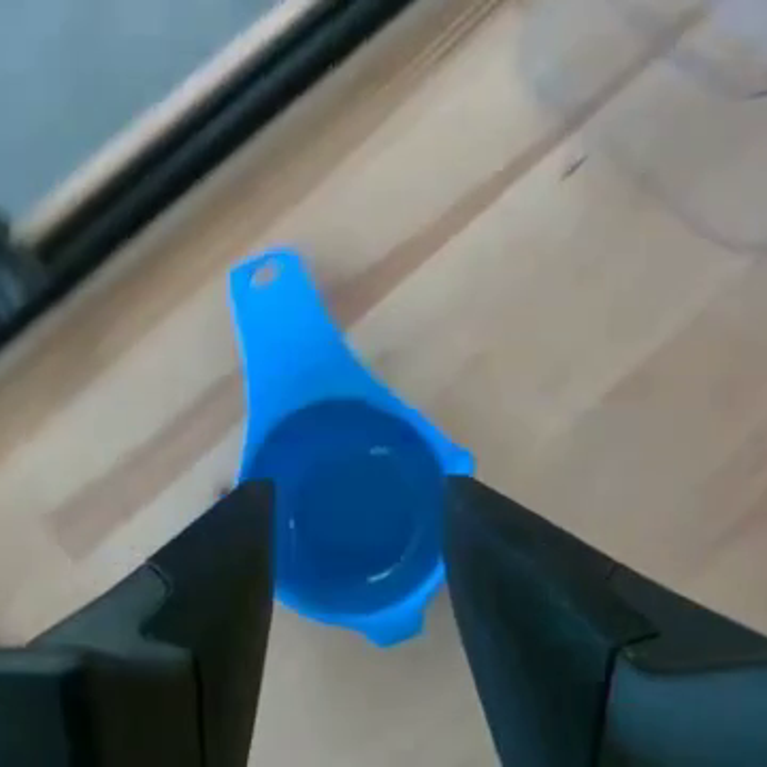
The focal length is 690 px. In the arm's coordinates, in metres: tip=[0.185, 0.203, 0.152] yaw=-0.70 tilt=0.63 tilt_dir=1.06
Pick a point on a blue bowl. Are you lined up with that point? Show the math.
Blue bowl: pixel (346, 512)
Going straight down, the gripper lands at: (387, 547)
Error right in the image ≈ -0.015 m
Error up in the image ≈ 0.013 m
Image right, in the arm's axes = (cos(yaw), sin(yaw)) = (cos(-0.70), sin(-0.70)) = (0.765, -0.644)
Image up, in the arm's axes = (-sin(yaw), cos(yaw)) = (0.644, 0.765)
Move = error right × image right + error up × image up = -0.015 × (0.765, -0.644) + 0.013 × (0.644, 0.765) = (-0.003, 0.020) m
Target = tip + move = (0.185, 0.203) + (-0.003, 0.020) = (0.182, 0.223) m
Length of the move = √((-0.003)² + 0.020²) = 0.02022 m
Lined up (within 0.02 m)? 0.02022 ≥ 0.02, so no
